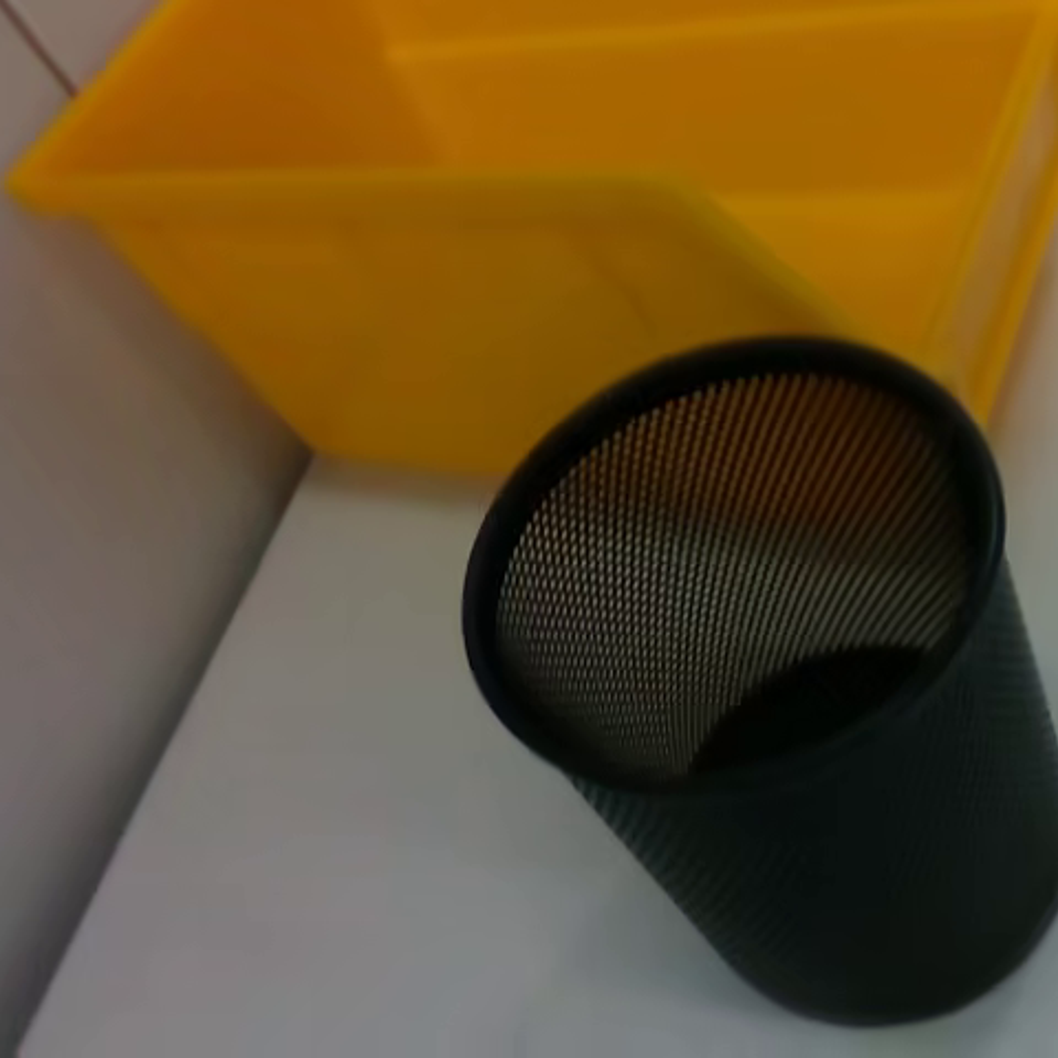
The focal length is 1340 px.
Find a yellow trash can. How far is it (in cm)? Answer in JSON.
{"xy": [437, 214], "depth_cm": 26.9}
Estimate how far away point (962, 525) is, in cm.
20.5
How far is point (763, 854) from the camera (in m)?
0.191
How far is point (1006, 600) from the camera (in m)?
0.194
